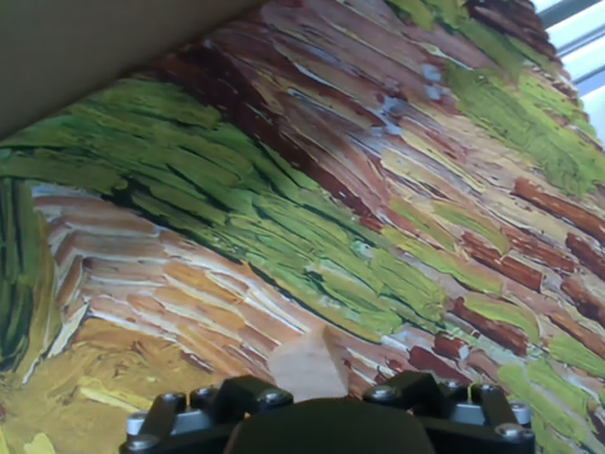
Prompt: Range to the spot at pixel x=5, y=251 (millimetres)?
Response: roughly 313 mm

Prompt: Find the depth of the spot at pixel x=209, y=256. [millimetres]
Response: roughly 307 mm

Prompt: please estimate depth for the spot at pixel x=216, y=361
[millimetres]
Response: roughly 308 mm

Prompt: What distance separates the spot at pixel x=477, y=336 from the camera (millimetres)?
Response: roughly 297 mm

